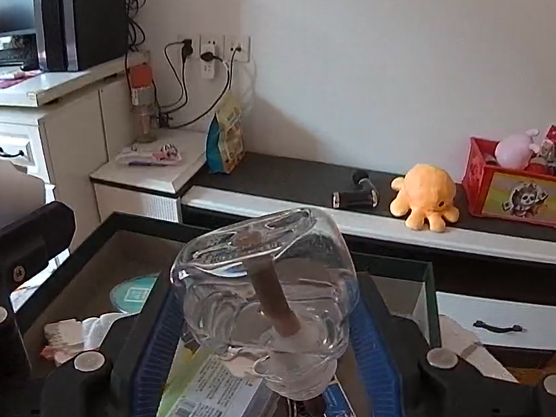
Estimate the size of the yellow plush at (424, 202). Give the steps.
Real size ≈ 16.6 cm
Edge pixels: (423, 228), (427, 164)
Size in pixels = sqrt((427 - 423)^2 + (228 - 164)^2) = 64 px
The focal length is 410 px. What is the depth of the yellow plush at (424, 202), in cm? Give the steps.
Distance = focal length * real size / size in pixels = 410 * 16.6 / 64 = 106.3 cm
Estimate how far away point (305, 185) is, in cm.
120.0
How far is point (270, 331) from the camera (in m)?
0.099
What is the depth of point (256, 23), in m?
1.232
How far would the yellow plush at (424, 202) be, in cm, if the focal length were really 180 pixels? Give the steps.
Distance = focal length * real size / size in pixels = 180 * 16.6 / 64 = 46.7 cm
